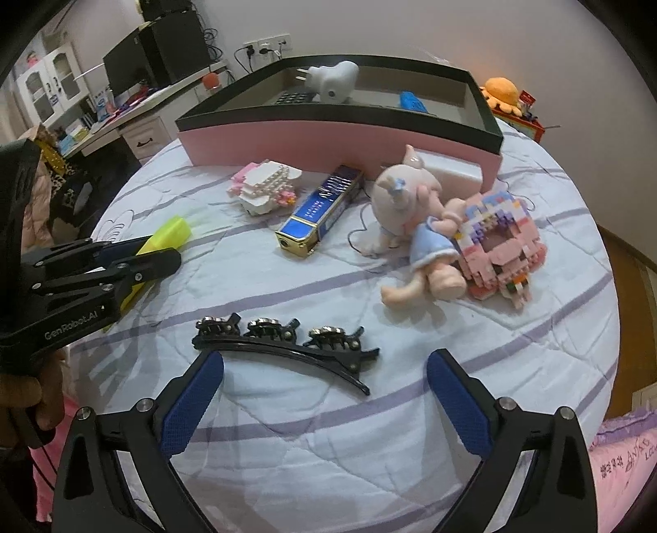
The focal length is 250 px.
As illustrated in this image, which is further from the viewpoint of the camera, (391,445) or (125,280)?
(125,280)

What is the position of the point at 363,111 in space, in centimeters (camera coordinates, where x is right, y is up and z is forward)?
(2.5, 10.8, 13.3)

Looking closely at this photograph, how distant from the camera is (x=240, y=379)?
4.45 inches

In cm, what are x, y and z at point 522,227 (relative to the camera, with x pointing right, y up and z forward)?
(10.2, 2.7, 9.8)

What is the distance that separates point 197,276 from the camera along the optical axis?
0.15 metres

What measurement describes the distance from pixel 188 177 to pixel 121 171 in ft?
5.26

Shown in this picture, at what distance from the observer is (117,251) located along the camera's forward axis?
14.0 centimetres

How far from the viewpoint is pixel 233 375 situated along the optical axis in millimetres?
114

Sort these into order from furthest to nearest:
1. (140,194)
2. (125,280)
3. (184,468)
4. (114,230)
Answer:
(140,194)
(114,230)
(125,280)
(184,468)

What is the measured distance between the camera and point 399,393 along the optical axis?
0.331 feet

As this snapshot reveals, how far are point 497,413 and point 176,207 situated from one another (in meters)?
0.25

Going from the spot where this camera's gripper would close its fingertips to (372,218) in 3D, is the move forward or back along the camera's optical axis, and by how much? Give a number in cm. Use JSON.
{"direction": "forward", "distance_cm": 2.9}

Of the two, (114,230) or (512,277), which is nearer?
(512,277)

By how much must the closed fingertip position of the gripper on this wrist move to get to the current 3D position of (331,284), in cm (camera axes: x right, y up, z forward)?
(0.3, 3.5, 0.7)

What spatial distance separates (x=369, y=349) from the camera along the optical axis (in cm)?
11.4

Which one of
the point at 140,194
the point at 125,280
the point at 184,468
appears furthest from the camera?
the point at 140,194

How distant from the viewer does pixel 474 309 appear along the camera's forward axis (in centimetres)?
11.6

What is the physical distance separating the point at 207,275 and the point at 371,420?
125 millimetres

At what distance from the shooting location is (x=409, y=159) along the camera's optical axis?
119 millimetres

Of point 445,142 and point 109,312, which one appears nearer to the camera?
point 109,312

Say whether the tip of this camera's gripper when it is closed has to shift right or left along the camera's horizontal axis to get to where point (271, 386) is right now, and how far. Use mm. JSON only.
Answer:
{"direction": "left", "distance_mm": 26}

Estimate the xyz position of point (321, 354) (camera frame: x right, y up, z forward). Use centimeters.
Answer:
(-0.1, -3.2, 10.7)

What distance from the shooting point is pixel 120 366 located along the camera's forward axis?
119 millimetres

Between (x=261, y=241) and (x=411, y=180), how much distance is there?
98mm

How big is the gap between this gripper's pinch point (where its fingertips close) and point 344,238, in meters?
0.07

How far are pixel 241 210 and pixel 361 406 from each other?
152 millimetres

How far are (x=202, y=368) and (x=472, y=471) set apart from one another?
12.9cm
